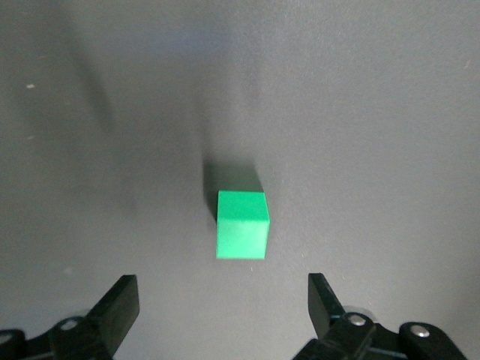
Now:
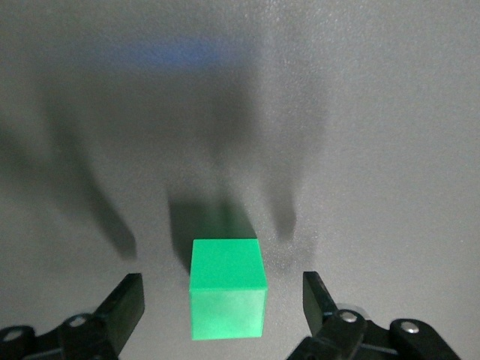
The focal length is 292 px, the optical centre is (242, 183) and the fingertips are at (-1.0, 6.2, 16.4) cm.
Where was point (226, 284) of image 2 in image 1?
[241, 217]
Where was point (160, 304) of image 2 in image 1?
[191, 239]
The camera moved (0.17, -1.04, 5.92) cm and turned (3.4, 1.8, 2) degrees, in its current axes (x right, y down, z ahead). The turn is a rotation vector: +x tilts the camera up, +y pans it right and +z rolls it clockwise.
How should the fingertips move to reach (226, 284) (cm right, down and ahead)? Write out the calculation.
Match in image 1: (241, 217)
Lens distortion: small
Without the rotation = (241, 217) rotated by (-3.4, -1.8, -2) degrees = (233, 235)
Parallax in y = 235 - 284 = -49 px
Pixels from centre = 235 - 183 = 52 px
Depth = (focal length × move down - pixels from centre × move ahead) / parallax = (292 × (-1.04) - 52 × 5.92) / (-49) = (-303.68 - 307.84) / (-49) = -611.52 / (-49) = 12.5 cm
Right of the camera = (x - centre x) × depth / focal length = (226 - 242) × 12.5 / 292 = -0.7 cm
Down from the camera = (y - centre y) × depth / focal length = (284 - 183) × 12.5 / 292 = 4.3 cm
Offset = (right, down, depth) - fingertips = (-0.7, 4.3, 12.5) - (-1.0, 6.2, 16.4) = (0.3, -1.9, -3.9) cm
Would the fingertips close on that exact spot? no
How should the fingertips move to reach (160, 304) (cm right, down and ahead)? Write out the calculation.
Match in image 1: (191, 239)
Lens distortion: small
Without the rotation = (191, 239) rotated by (-3.4, -1.8, -2) degrees = (183, 260)
Parallax in y = 260 - 304 = -44 px
Pixels from centre = 260 - 183 = 77 px
Depth = (focal length × move down - pixels from centre × move ahead) / parallax = (292 × (-1.04) - 77 × 5.92) / (-44) = (-303.68 - 455.84) / (-44) = -759.52 / (-44) = 17.3 cm
Right of the camera = (x - centre x) × depth / focal length = (160 - 242) × 17.3 / 292 = -4.9 cm
Down from the camera = (y - centre y) × depth / focal length = (304 - 183) × 17.3 / 292 = 7.2 cm
Offset = (right, down, depth) - fingertips = (-4.9, 7.2, 17.3) - (-1.0, 6.2, 16.4) = (-3.9, 1.0, 0.9) cm
Would the fingertips close on that exact spot? maybe
